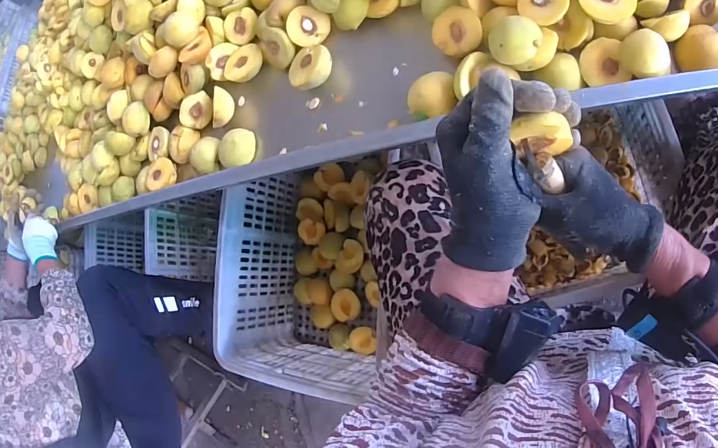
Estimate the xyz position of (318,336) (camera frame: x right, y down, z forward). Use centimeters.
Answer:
(-9.9, 25.9, 95.8)

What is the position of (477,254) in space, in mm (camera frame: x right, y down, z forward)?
(82, 22, 287)

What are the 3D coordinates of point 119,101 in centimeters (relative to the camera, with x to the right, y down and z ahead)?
(-46.1, -21.3, 67.7)

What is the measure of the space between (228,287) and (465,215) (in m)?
0.613

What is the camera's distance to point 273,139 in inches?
24.74

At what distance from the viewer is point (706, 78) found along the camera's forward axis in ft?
1.009

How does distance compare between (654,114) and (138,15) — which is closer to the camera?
(654,114)

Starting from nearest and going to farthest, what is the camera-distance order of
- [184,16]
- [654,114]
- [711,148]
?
[711,148] < [654,114] < [184,16]

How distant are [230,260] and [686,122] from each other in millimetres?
837

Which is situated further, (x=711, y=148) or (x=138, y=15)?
(x=138, y=15)

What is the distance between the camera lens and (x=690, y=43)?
0.334 meters

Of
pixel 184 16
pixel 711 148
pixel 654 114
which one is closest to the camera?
pixel 711 148

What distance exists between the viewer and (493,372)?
0.313 meters

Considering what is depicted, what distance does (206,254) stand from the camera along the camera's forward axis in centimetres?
105.1

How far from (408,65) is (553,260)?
0.469 metres

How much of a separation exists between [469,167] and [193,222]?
0.927 metres

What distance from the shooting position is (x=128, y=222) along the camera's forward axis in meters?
1.179

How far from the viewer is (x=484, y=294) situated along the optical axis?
0.299 m

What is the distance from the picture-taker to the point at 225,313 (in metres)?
0.780

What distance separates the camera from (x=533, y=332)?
0.281 meters

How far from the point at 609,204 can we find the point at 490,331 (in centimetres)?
13.4

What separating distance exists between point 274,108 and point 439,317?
448 millimetres
